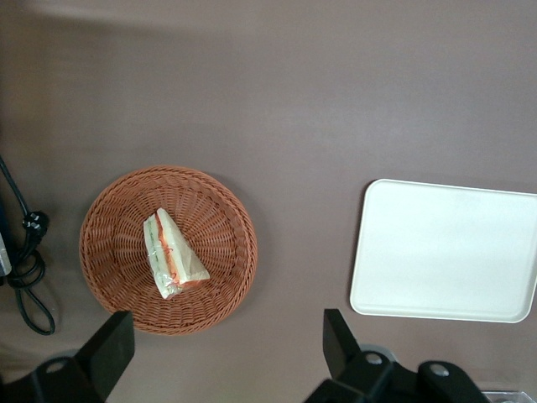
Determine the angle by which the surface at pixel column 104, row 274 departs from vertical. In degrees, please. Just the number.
29
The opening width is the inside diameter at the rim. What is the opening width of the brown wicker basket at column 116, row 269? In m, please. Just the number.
0.27
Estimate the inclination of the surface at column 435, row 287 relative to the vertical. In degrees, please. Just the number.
90
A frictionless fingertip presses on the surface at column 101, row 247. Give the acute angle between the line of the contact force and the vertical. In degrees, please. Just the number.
60
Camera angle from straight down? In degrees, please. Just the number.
9
